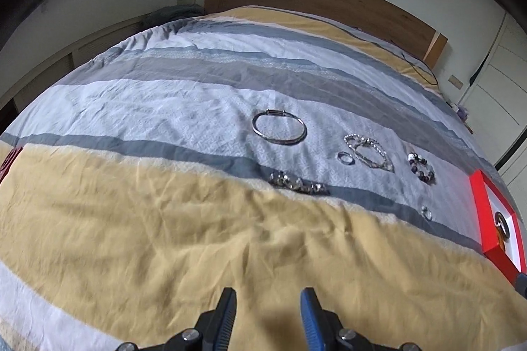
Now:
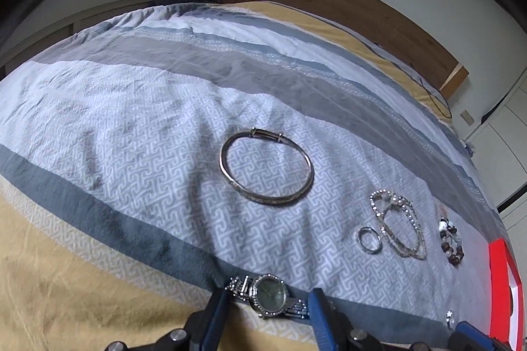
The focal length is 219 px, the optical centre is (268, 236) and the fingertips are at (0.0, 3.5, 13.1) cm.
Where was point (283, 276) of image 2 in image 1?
[298, 173]
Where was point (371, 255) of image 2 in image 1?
[348, 165]
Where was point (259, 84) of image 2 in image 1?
[263, 83]
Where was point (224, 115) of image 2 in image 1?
[248, 104]
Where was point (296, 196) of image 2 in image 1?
[298, 139]
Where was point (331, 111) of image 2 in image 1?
[314, 93]
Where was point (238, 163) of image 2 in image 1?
[263, 127]
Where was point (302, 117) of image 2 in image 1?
[295, 100]
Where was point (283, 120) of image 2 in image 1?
[284, 103]
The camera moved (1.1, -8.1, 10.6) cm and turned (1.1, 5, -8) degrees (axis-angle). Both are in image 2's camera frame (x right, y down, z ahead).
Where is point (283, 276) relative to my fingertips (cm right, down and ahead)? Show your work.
Match in image 1: (298, 173)
Lens distortion: small
With the camera's turn undone = (298, 173) rotated by (-1.1, -5, 8) degrees = (287, 181)
Parallax in y = 181 - 276 = -95 px
Pixels from centre = 181 - 236 = -55 px
Depth = (focal length * move down - pixels from centre * move ahead) / parallax = (219 * (-8.1) - (-55) * 10.6) / (-95) = (-1773.9 - (-583)) / (-95) = -1190.9 / (-95) = 12.5 cm
Right of the camera = (x - centre x) * depth / focal length = (283 - 268) * 12.5 / 219 = 0.9 cm
Down from the camera = (y - centre y) * depth / focal length = (276 - 236) * 12.5 / 219 = 2.3 cm
Offset = (right, down, depth) - fingertips = (0.9, 2.3, 12.5) - (0.0, 3.5, 13.1) = (0.9, -1.2, -0.6) cm
Between the fingers? maybe
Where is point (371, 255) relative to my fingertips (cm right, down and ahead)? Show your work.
Match in image 1: (348, 165)
Lens distortion: too large to triangulate
Estimated depth ≈ 14.2 cm
Right of the camera ≈ 7.3 cm
Down from the camera ≈ 1.3 cm
Offset = (right, down, depth) - fingertips = (7.3, 1.3, 14.2) - (0.0, 3.5, 13.1) = (7.3, -2.2, 1.1) cm
Between the fingers? no
